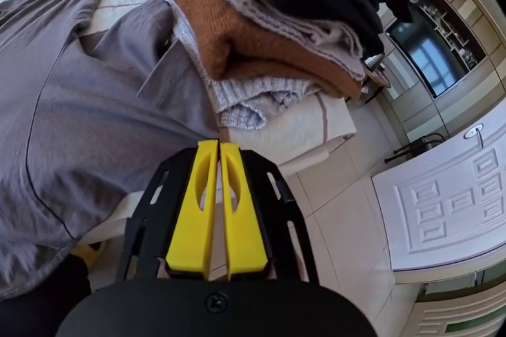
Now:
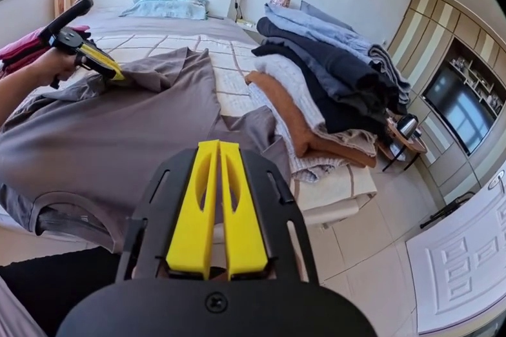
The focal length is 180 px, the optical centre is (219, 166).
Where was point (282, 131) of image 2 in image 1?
[183, 33]
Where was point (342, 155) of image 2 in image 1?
[310, 73]
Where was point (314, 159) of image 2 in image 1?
[253, 79]
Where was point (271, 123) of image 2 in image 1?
[159, 23]
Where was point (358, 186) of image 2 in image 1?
[333, 126]
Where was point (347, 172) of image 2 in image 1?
[317, 106]
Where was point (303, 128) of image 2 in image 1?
[214, 7]
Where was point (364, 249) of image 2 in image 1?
[330, 187]
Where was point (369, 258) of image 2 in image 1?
[336, 197]
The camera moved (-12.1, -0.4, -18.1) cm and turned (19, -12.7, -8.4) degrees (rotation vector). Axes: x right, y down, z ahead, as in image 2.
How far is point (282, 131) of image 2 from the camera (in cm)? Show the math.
Same point in image 1: (183, 33)
Lens distortion: too large to triangulate
Estimated depth ≈ 38.5 cm
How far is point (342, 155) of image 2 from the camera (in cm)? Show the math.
Same point in image 1: (310, 73)
Lens distortion: too large to triangulate
Estimated depth ≈ 34.8 cm
